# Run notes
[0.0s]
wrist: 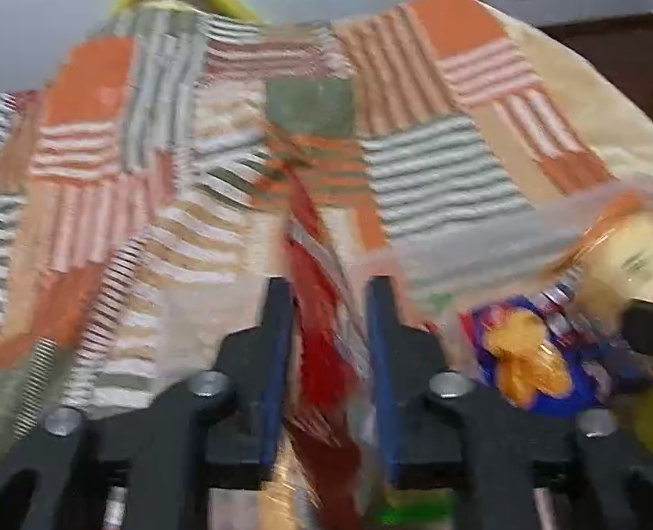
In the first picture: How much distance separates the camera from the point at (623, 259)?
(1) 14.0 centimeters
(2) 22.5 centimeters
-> (1) 14.0 centimeters
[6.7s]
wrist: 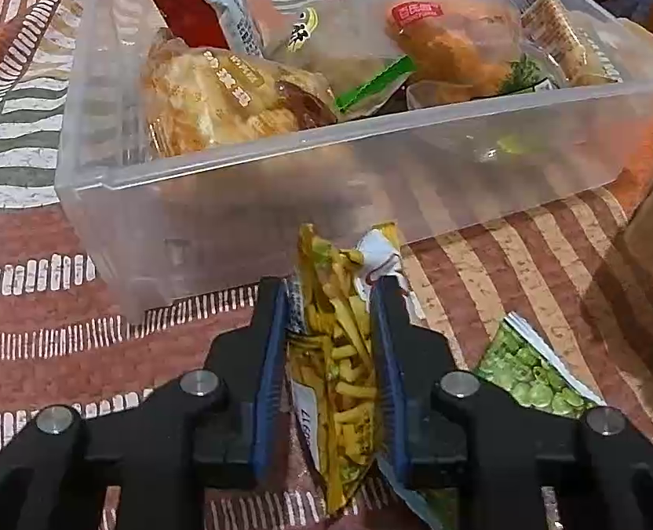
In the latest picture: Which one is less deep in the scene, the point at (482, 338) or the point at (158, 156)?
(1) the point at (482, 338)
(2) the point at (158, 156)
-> (2) the point at (158, 156)
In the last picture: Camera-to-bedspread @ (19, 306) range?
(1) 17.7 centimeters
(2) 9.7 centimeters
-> (1) 17.7 centimeters
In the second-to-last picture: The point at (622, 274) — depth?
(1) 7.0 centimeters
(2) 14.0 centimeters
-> (2) 14.0 centimeters
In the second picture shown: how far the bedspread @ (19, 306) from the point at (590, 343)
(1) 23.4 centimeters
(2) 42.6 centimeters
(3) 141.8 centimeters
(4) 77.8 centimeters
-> (1) 23.4 centimeters
